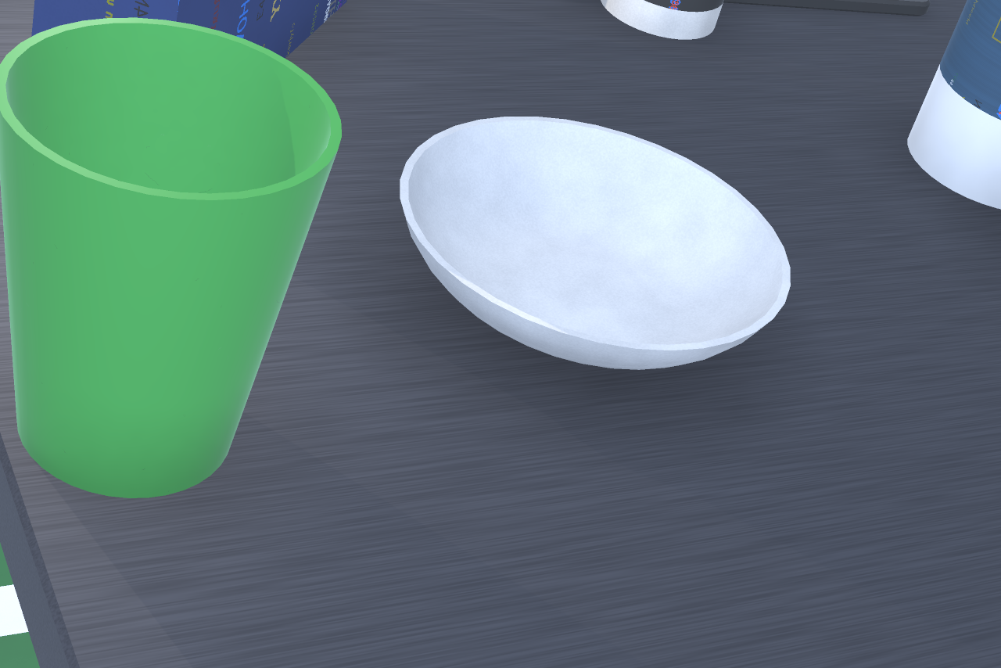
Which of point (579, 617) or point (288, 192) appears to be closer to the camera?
point (288, 192)

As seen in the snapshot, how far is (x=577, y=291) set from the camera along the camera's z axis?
64.0 centimetres

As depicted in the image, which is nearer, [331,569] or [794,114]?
[331,569]

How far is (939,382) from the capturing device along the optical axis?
2.153 ft

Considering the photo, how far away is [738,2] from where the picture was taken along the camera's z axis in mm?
889

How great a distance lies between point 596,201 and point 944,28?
337 mm

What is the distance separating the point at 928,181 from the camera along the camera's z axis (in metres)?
0.785

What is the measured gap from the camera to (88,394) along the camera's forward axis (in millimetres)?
479

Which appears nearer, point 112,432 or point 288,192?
point 288,192

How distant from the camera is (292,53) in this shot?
2.429 feet

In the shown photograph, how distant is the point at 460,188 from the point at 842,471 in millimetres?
175

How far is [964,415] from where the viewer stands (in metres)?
0.643

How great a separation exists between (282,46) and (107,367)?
28.5 cm

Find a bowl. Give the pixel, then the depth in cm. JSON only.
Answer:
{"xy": [592, 242], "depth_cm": 67.0}

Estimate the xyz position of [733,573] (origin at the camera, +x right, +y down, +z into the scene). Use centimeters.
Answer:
(7.2, 7.4, 54.3)

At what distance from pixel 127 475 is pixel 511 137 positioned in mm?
233

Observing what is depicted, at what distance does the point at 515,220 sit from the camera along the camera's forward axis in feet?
2.183

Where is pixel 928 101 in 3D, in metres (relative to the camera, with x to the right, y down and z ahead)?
(0.193, -0.105, 0.792)
